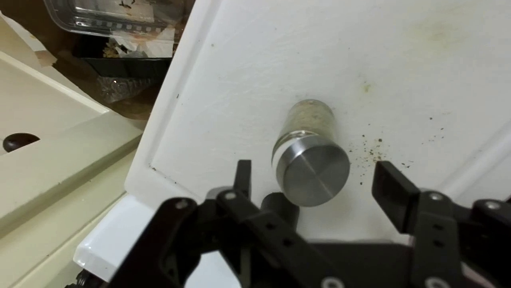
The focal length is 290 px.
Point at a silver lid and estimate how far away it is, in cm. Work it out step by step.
Position in the image: (313, 165)
Opposite edges: (286, 196), (338, 145)
Span in the image = √((338 - 286)² + (196 - 145)²) = 73 px
Actual span ≈ 4.3 cm
Distance = focal length × actual span / span in the image = 290 × 4.3 / 73 = 17.1 cm
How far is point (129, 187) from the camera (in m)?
0.349
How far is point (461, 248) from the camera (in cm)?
11.4
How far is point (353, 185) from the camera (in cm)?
27.8
